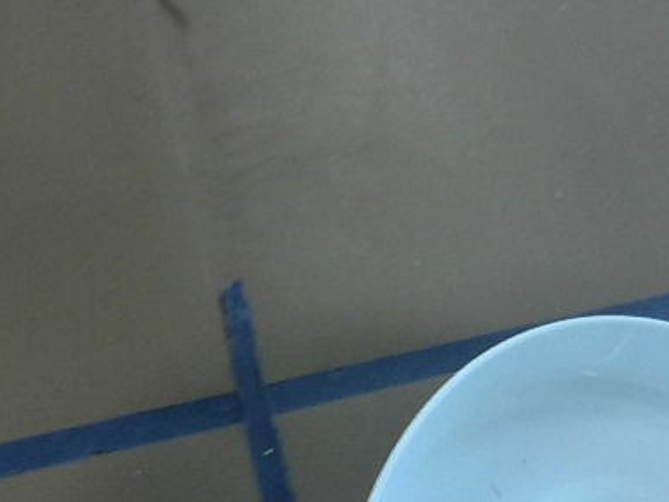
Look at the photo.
The z-distance from the camera to the spot at (x=246, y=70) is 30 cm.
The z-distance from the camera to the spot at (x=586, y=119) is 32 cm.
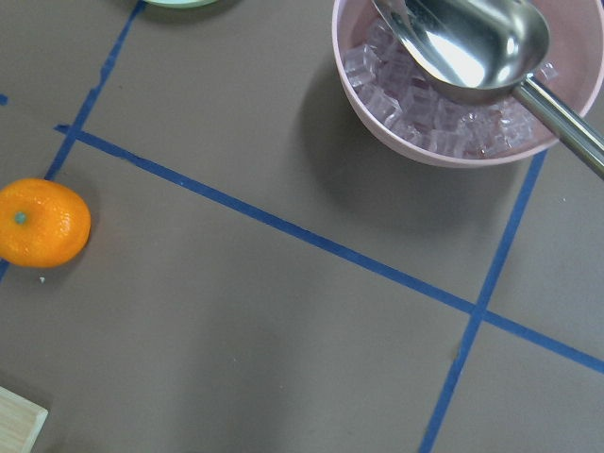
The z-distance from the camera to the spot at (x=222, y=319) is 38 cm.
The z-distance from the camera to the spot at (x=416, y=93) is 36 cm.
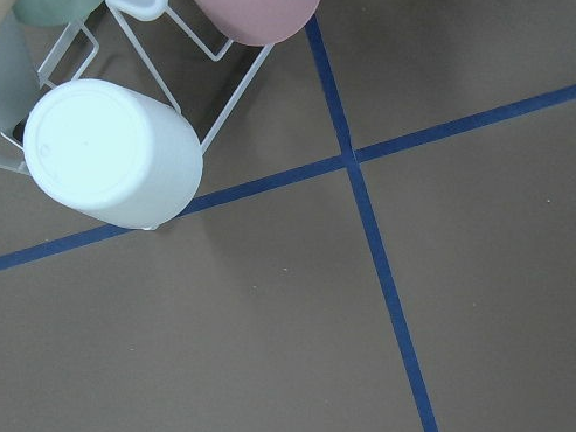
The z-distance from the camera to the spot at (x=568, y=229) is 38 cm.
The z-distance from the camera to the spot at (x=306, y=195) is 39 cm.
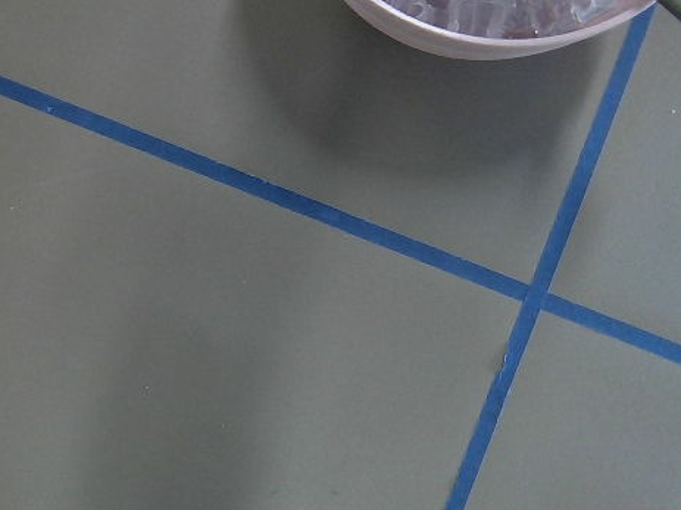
The z-distance from the camera to the spot at (x=44, y=344) is 36 cm.
The z-distance from the camera to the spot at (x=6, y=404) is 36 cm.
